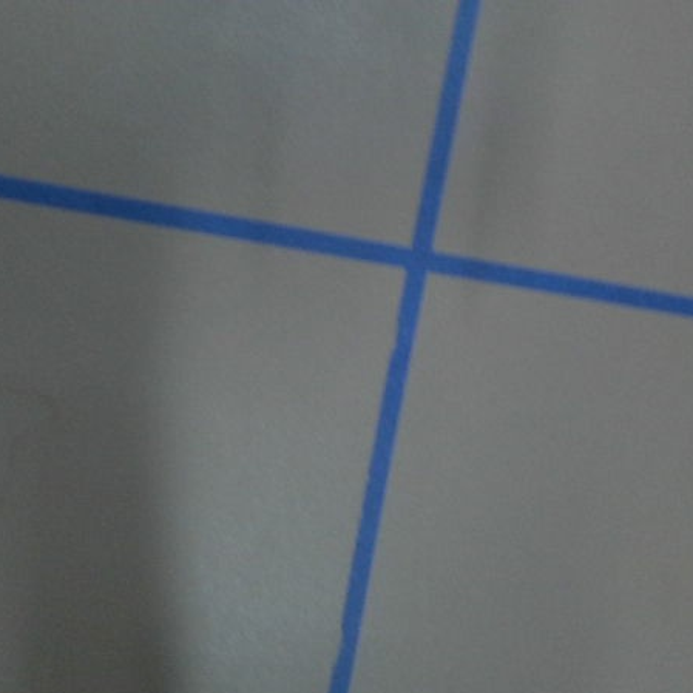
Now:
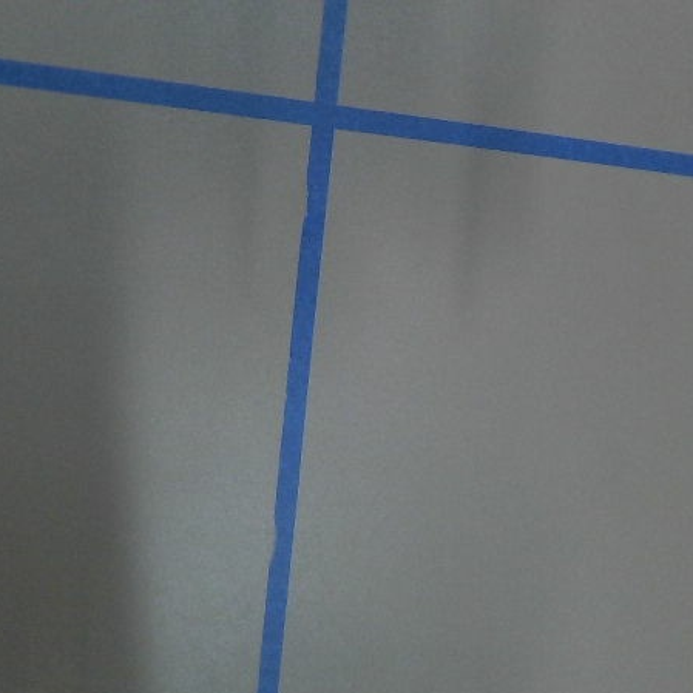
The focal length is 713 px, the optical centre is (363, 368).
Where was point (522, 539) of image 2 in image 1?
[575, 659]
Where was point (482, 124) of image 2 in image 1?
[563, 271]
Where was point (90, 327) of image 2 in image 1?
[186, 443]
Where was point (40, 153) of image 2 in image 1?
[155, 282]
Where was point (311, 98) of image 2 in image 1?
[408, 244]
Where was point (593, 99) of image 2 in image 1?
[667, 253]
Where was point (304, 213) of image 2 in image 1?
[393, 346]
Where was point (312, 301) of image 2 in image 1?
[394, 427]
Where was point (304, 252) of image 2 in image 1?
[390, 382]
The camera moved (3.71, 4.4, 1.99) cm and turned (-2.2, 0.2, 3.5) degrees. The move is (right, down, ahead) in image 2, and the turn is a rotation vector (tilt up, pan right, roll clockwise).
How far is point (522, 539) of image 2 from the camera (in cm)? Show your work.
Match in image 1: (575, 659)
Lens distortion: small
With the camera's turn undone = (575, 659) rotated by (2.2, -0.2, -3.5) degrees = (586, 614)
Shift in y = 614 - 539 = 75 px
Pixels from centre = 614 - 368 = 246 px
Depth = (focal length * move down - pixels from centre * move ahead) / shift = (713 * 4.4 - 246 * 1.99) / 75 = (3137.2 - 489.54) / 75 = 2647.66 / 75 = 35.3 cm
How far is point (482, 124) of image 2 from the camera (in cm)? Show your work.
Match in image 1: (563, 271)
Lens distortion: small
With the camera's turn undone = (563, 271) rotated by (2.2, -0.2, -3.5) degrees = (554, 231)
Shift in y = 231 - 124 = 107 px
Pixels from centre = 231 - 368 = -137 px
Depth = (focal length * move down - pixels from centre * move ahead) / shift = (713 * 4.4 - (-137) * 1.99) / 107 = (3137.2 - (-272.63)) / 107 = 3409.83 / 107 = 31.9 cm
